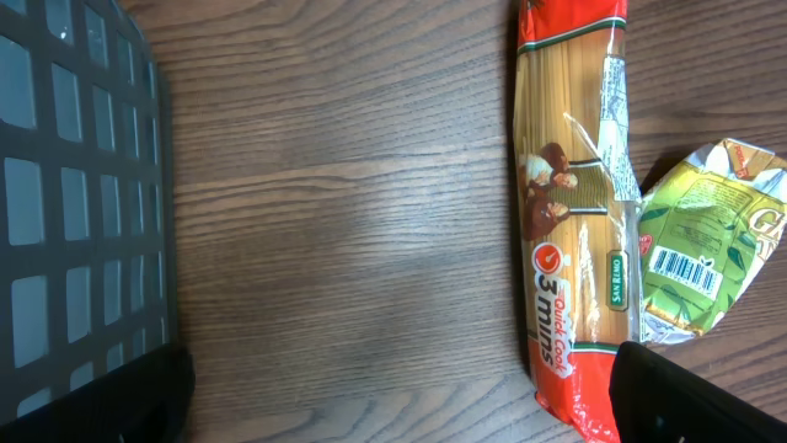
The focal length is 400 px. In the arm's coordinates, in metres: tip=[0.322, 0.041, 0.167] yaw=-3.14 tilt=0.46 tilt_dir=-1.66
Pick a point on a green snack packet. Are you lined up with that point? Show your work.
Green snack packet: pixel (715, 208)
Going straight down, the gripper lands at: (380, 274)
Error right in the image ≈ 0.199 m
Error up in the image ≈ 0.046 m
Image right, in the arm's axes = (cos(yaw), sin(yaw)) = (cos(-3.14), sin(-3.14)) = (-1.000, -0.002)
Image up, in the arm's axes = (-sin(yaw), cos(yaw)) = (0.002, -1.000)
Move = error right · image right + error up · image up = 0.199 · (-1.000, -0.002) + 0.046 · (0.002, -1.000) = (-0.199, -0.046) m
New position = tip + move = (0.322, 0.041) + (-0.199, -0.046) = (0.123, -0.005) m
Distance to move = √((-0.199)² + (-0.046)²) = 0.204 m
Lined up (within 0.02 m)? 0.204 ≥ 0.02, so no
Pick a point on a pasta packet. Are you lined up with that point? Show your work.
Pasta packet: pixel (578, 186)
Going straight down, the gripper lands at: (380, 274)
Error right in the image ≈ 0.109 m
Error up in the image ≈ 0.056 m
Image right, in the arm's axes = (cos(yaw), sin(yaw)) = (cos(-3.14), sin(-3.14)) = (-1.000, -0.002)
Image up, in the arm's axes = (-sin(yaw), cos(yaw)) = (0.002, -1.000)
Move = error right · image right + error up · image up = 0.109 · (-1.000, -0.002) + 0.056 · (0.002, -1.000) = (-0.109, -0.056) m
New position = tip + move = (0.322, 0.041) + (-0.109, -0.056) = (0.213, -0.015) m
Distance to move = √((-0.109)² + (-0.056)²) = 0.123 m
Lined up (within 0.02 m)? 0.123 ≥ 0.02, so no
